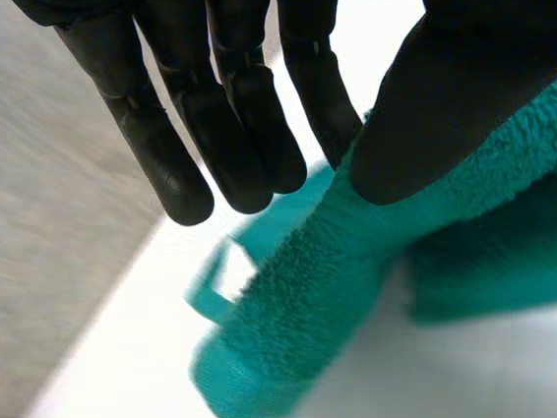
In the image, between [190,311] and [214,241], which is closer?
[190,311]

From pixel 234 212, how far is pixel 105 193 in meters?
0.27

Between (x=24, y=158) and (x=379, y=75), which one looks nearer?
(x=379, y=75)

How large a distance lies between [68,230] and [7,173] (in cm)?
10.3

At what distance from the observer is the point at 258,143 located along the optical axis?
144mm

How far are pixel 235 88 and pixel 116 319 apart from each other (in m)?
0.42

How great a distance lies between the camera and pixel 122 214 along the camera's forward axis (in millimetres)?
588

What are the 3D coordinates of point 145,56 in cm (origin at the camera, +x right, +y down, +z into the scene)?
(-21.0, -24.1, 61.6)

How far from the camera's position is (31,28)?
53.1cm

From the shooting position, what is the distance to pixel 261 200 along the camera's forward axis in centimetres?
13.8

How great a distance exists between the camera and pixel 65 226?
543 mm

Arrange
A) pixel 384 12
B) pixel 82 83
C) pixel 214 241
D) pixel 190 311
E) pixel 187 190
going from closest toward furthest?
pixel 187 190
pixel 190 311
pixel 214 241
pixel 384 12
pixel 82 83

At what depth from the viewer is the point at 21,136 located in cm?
51.8

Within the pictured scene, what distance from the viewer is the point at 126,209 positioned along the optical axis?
1.938ft

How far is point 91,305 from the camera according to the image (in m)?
0.56

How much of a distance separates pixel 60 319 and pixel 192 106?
51.4cm

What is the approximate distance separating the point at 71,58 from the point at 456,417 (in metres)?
0.62

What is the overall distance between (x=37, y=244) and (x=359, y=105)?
0.45 meters

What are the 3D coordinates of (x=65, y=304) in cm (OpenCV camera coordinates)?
(-29.3, 13.2, 53.7)

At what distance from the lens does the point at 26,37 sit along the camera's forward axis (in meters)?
0.53

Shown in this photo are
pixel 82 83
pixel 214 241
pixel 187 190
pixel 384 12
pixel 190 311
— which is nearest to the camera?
pixel 187 190

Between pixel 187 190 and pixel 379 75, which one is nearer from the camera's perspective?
pixel 187 190

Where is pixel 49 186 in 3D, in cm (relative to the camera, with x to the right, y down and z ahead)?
(-31.2, -3.1, 53.4)
